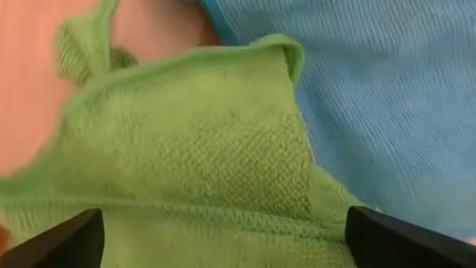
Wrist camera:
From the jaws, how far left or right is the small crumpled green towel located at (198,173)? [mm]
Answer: Left 7 millimetres
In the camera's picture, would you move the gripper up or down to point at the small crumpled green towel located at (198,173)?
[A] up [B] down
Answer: A
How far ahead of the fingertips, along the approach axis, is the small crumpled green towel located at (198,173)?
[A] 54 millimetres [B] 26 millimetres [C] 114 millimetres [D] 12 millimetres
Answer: D
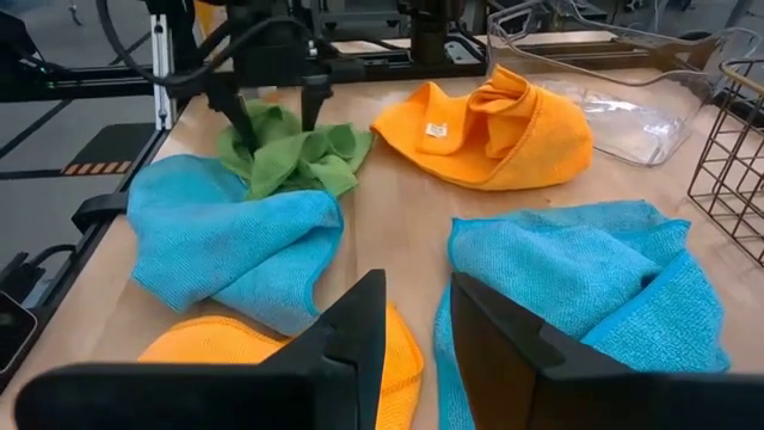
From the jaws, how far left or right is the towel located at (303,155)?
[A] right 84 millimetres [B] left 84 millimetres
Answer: B
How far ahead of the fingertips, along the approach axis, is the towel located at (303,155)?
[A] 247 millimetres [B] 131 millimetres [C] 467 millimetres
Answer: A
